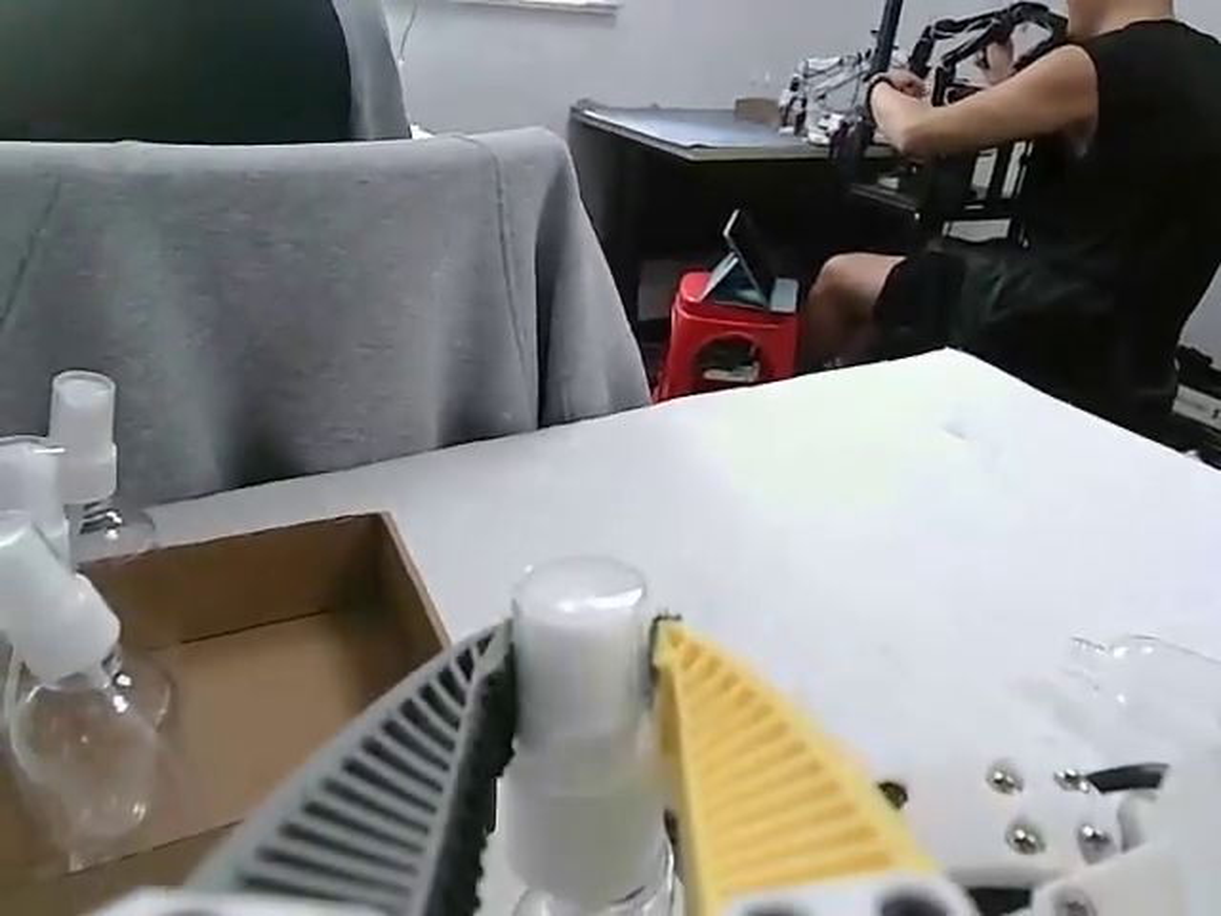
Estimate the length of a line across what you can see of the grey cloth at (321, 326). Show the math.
True span ≈ 20.6 cm
Endpoints: (317, 147), (325, 469)
Apparent span = √((325 - 317)² + (469 - 147)²) = 322 px
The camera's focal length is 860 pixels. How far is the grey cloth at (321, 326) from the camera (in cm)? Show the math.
Depth = focal length × true span / apparent span = 860 × 20.6 / 322 = 55.0 cm
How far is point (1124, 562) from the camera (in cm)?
52.3
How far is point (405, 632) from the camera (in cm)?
43.2
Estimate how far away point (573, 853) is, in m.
0.127
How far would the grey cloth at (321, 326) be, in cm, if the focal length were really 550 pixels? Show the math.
Depth = focal length × true span / apparent span = 550 × 20.6 / 322 = 35.2 cm
